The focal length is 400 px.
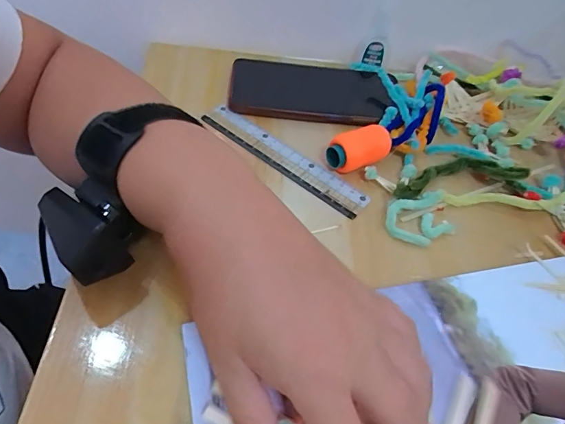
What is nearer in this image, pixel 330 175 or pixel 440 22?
pixel 330 175

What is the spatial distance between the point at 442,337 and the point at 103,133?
0.228 meters

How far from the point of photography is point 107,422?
0.198 meters

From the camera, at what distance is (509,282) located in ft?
0.911

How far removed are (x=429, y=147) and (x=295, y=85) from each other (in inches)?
6.04

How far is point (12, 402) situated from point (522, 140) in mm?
461

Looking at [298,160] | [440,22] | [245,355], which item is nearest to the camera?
[245,355]

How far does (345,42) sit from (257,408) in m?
0.447

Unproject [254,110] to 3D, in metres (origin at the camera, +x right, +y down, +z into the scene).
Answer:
(-0.025, -0.091, 0.359)

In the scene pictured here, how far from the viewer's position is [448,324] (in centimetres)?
25.0

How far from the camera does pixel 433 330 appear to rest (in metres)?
0.245

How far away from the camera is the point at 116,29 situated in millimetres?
480

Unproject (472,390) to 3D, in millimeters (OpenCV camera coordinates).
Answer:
(105, 99, 226)

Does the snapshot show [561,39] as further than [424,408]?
Yes

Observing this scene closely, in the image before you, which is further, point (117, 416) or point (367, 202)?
point (367, 202)

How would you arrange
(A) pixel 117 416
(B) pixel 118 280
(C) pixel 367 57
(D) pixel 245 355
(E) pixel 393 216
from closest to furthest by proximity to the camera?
(D) pixel 245 355 → (A) pixel 117 416 → (B) pixel 118 280 → (E) pixel 393 216 → (C) pixel 367 57

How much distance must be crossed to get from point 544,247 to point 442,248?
8.2 cm

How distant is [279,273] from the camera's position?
171 millimetres

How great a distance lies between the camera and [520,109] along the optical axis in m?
0.413

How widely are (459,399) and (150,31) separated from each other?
475 millimetres

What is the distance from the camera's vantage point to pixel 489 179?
34.1 centimetres

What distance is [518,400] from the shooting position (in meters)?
0.228

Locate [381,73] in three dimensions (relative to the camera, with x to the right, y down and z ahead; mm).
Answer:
(94, -132, 386)
